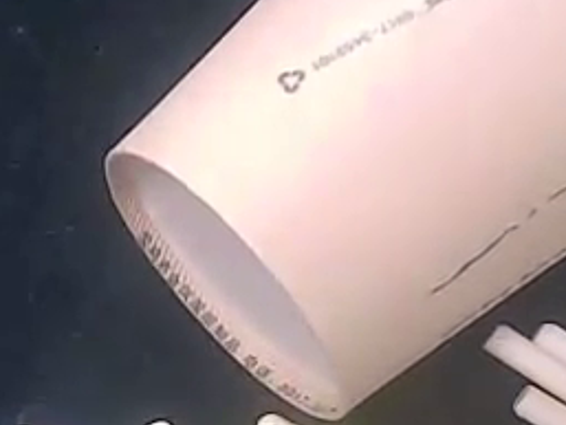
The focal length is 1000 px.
From where the picture was taken, point (313, 421) is about 7 in away.
The distance from the camera to point (327, 139) is 5 in.
Point (287, 91) lies at roughly 5 in from the camera.
The camera is separated from point (382, 357) by 6 in.
Along the camera's viewing axis, point (384, 111) is 5 in out.
Looking through the camera, point (393, 183) is about 5 in away.
Taking depth into account, point (172, 351) and point (393, 183) are 2 in apart.
